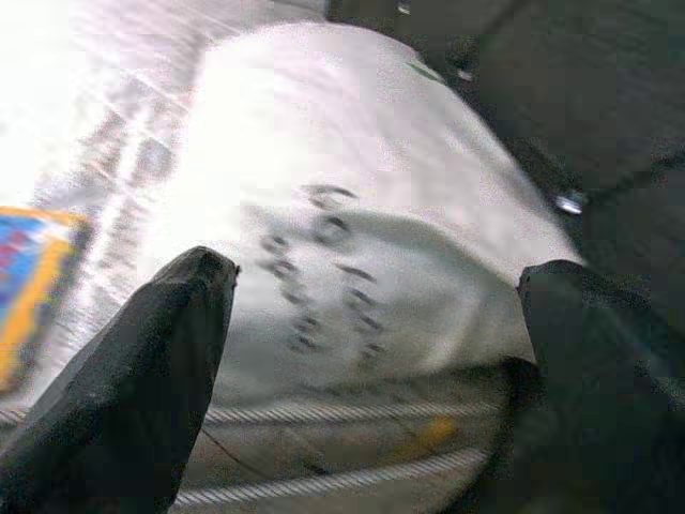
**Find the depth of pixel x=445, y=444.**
It's roughly 15.1 in from the lens.

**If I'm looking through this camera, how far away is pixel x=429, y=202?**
Depth: 11.7 in.

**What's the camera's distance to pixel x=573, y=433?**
It's 3.2 in away.

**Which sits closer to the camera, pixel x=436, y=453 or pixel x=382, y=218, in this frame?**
I'd say pixel x=382, y=218.

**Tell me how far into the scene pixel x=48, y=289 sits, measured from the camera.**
Maybe 14.2 in.

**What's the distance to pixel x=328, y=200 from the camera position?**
Looks like 11.6 in.

